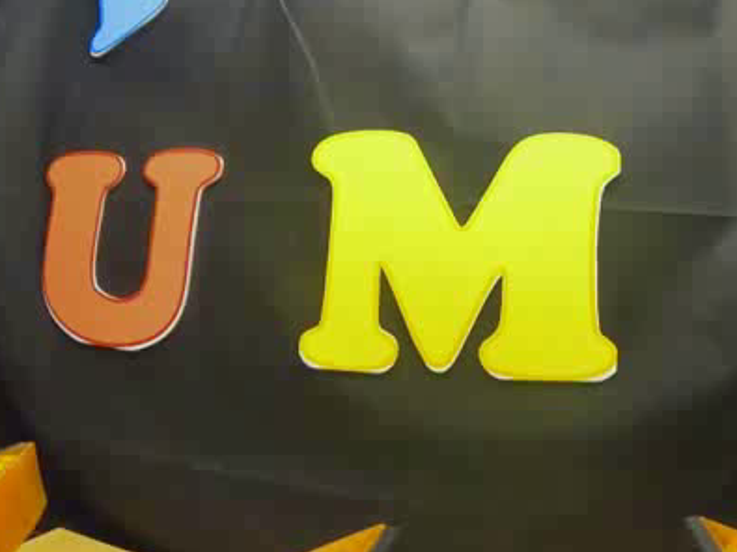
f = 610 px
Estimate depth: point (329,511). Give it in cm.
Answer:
67.1 centimeters
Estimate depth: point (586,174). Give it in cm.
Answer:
63.4 centimeters
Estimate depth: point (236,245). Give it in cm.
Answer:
72.6 centimeters
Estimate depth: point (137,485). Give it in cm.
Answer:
72.8 centimeters
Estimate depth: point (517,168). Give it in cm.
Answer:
65.4 centimeters
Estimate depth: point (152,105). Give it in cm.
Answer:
79.1 centimeters
